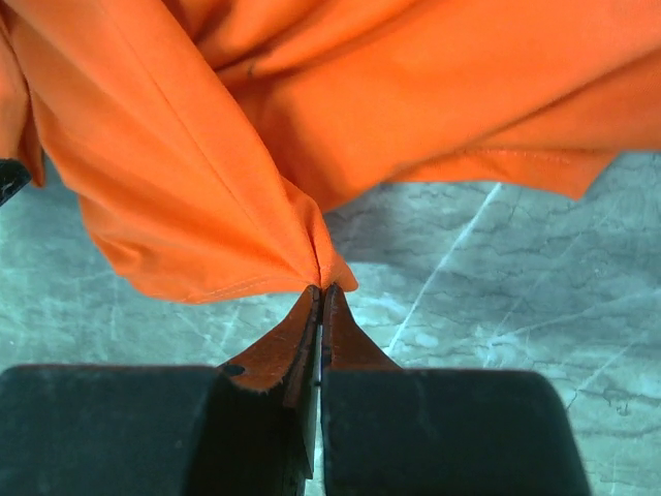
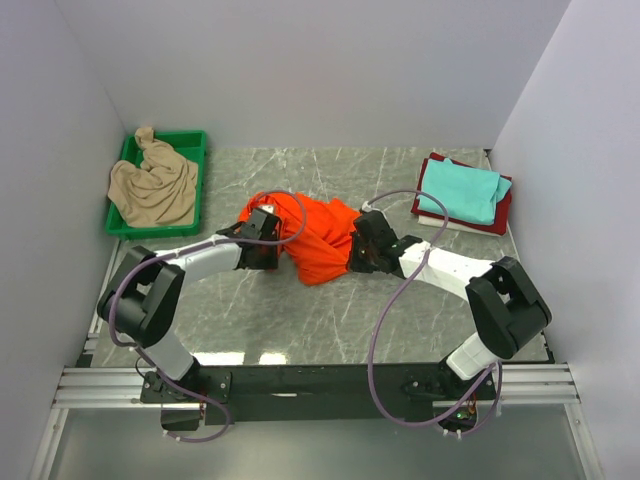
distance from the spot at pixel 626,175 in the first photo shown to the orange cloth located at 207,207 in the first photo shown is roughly 0.159 metres
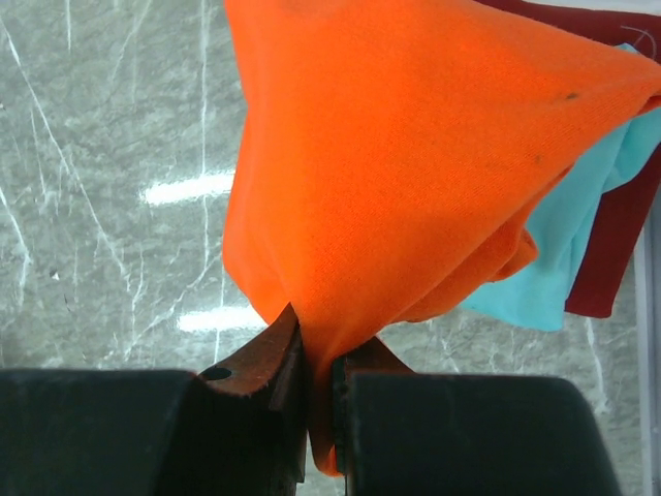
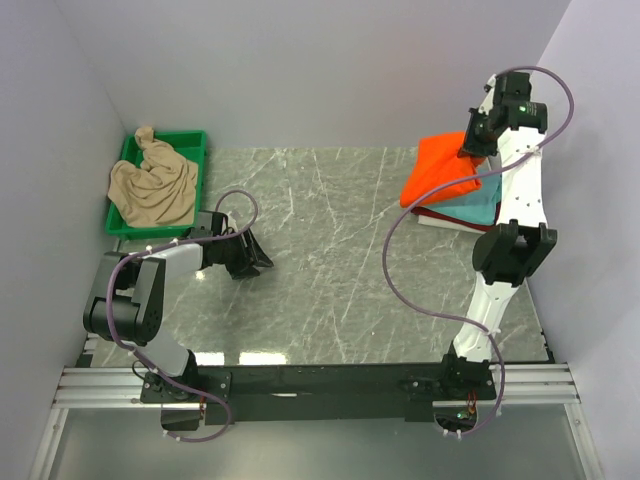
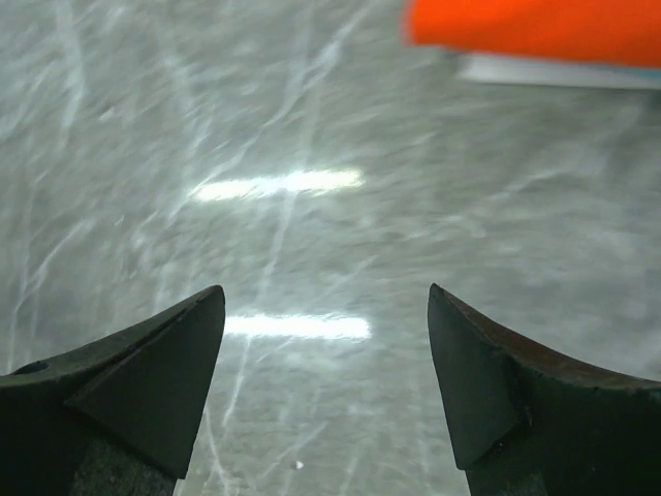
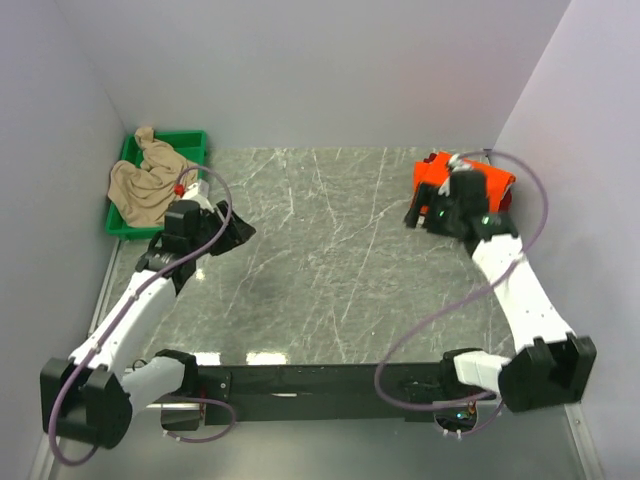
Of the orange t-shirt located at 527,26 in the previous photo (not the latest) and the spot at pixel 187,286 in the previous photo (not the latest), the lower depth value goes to the orange t-shirt located at 527,26 in the previous photo (not the latest).
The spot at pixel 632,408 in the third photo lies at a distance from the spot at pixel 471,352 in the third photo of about 0.155 metres.
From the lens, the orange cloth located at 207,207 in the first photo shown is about 0.173 metres away.
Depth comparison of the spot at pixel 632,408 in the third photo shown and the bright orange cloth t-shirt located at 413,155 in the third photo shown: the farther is the spot at pixel 632,408 in the third photo shown.
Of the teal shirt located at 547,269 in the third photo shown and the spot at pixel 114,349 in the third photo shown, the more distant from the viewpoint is the spot at pixel 114,349 in the third photo shown.
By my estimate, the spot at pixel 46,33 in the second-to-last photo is 0.404 metres from the camera.
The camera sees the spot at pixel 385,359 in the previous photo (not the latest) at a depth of 0.344 metres.
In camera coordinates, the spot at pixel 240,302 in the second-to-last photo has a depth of 0.375 metres.
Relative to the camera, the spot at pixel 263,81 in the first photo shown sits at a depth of 0.166 metres.
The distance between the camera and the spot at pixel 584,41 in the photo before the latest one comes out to 0.214 metres.
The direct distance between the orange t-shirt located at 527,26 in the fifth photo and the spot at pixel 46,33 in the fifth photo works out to 0.447 metres.
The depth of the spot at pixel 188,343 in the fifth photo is 0.115 metres.
